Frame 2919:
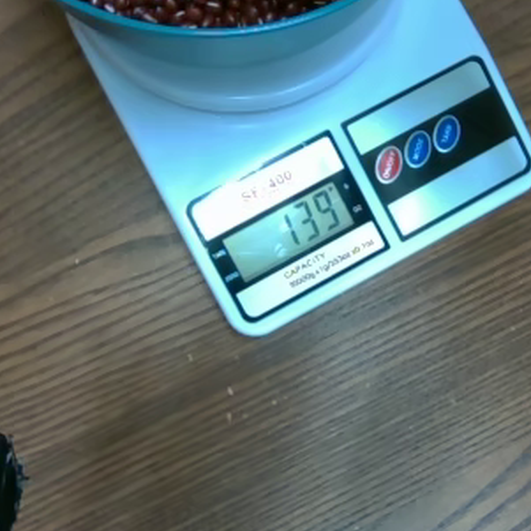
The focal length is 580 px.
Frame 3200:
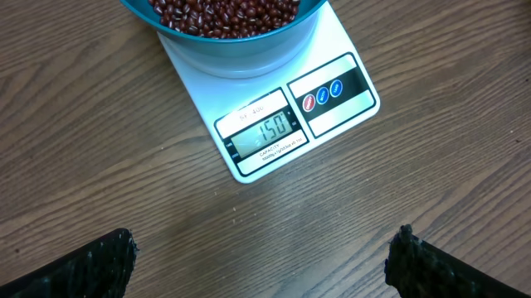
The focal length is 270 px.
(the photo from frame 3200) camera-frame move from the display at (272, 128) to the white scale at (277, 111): 0.5 cm right, 1.5 cm up and 0.1 cm back
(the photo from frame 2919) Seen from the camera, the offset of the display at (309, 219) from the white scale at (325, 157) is 0.7 cm left, 2.6 cm down and 0.0 cm back.
